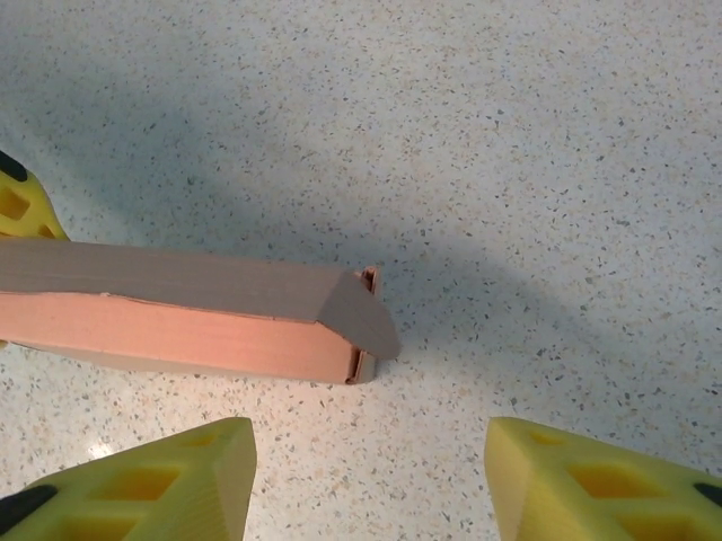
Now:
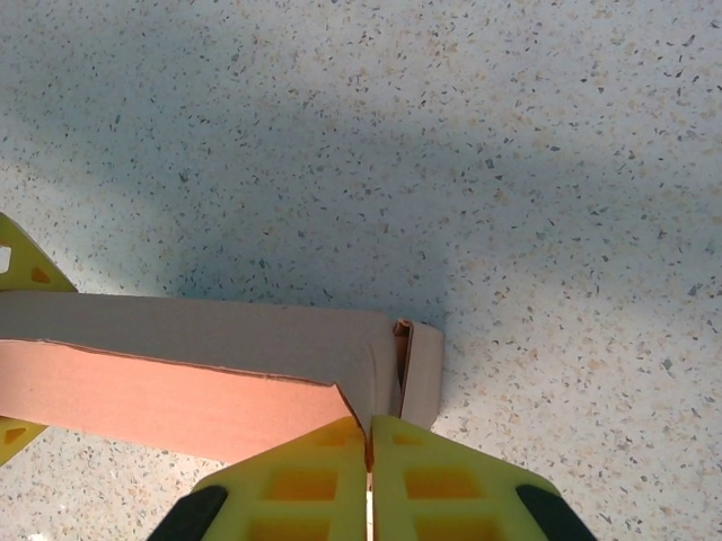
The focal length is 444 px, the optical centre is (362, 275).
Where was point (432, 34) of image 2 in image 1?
[406, 139]
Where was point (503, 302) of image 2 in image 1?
[408, 331]
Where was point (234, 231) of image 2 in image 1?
[217, 231]
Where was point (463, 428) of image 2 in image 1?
[353, 423]
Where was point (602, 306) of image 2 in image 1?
[478, 349]
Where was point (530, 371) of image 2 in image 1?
[416, 387]
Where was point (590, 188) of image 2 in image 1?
[486, 266]
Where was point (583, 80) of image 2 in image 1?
[497, 196]
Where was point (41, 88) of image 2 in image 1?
[97, 87]
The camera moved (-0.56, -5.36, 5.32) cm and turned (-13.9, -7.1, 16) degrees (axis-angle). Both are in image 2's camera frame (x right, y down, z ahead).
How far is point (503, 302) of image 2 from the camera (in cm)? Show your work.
In image 1: (408, 331)
Lens distortion: small
Without the rotation = (408, 331) rotated by (13.9, 7.1, -16) degrees = (463, 201)
Disparity in y = 201 − 302 = -101 px
Pixels from centre = 201 − 275 = -74 px
Depth = (focal length × move down − pixels from centre × move ahead) / disparity = (444 × (-5.36) − (-74) × 5.32) / (-101) = (-2379.84 − (-393.68)) / (-101) = -1986.16 / (-101) = 19.7 cm
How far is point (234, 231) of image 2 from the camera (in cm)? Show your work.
In image 1: (217, 231)
Lens distortion: small
Without the rotation = (217, 231) rotated by (13.9, 7.1, -16) degrees = (249, 158)
Disparity in y = 158 − 231 = -73 px
Pixels from centre = 158 − 275 = -117 px
Depth = (focal length × move down − pixels from centre × move ahead) / disparity = (444 × (-5.36) − (-117) × 5.32) / (-73) = (-2379.84 − (-622.44)) / (-73) = -1757.4 / (-73) = 24.1 cm
